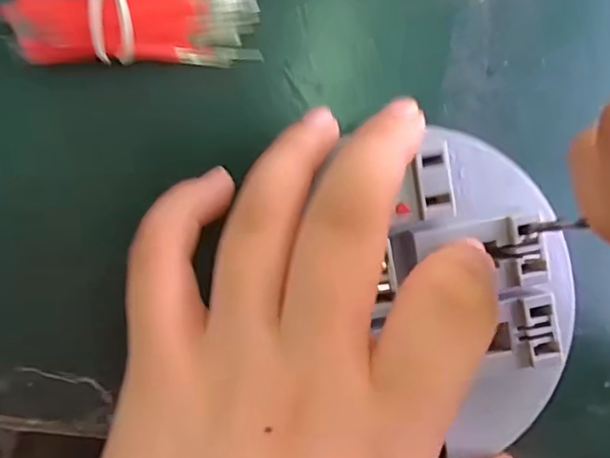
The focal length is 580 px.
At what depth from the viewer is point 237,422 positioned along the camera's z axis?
4.85 inches

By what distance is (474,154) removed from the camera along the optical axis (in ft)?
0.563

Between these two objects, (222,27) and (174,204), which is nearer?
(174,204)

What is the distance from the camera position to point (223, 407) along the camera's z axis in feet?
0.409

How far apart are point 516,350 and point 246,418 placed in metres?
0.087

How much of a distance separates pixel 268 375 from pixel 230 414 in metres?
0.012

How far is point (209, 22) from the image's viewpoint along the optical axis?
0.544 feet

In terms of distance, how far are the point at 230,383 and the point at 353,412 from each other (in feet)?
0.089

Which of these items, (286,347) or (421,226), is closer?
(286,347)

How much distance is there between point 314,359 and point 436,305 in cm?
2.8

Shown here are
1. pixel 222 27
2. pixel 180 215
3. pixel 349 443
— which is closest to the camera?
pixel 349 443

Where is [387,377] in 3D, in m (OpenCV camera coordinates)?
(0.017, 0.030, 0.120)

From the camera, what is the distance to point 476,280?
120 millimetres

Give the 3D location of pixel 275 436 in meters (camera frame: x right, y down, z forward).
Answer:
(-0.006, 0.043, 0.121)

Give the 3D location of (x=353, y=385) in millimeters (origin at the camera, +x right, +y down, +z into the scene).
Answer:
(10, 33, 121)

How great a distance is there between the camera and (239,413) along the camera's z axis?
0.123 m

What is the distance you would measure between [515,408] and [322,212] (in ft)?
0.312

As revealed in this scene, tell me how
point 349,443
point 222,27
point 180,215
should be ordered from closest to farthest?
1. point 349,443
2. point 180,215
3. point 222,27

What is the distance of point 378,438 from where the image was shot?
11.8 cm

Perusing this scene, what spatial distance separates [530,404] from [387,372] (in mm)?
78

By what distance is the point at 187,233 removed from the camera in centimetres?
14.7

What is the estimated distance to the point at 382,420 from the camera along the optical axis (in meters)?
0.118

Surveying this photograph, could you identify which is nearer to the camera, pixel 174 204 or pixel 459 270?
pixel 459 270
